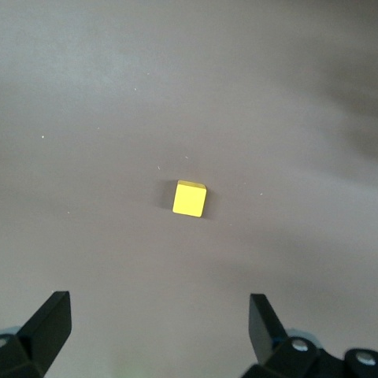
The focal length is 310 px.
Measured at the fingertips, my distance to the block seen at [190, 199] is 14.1 inches.
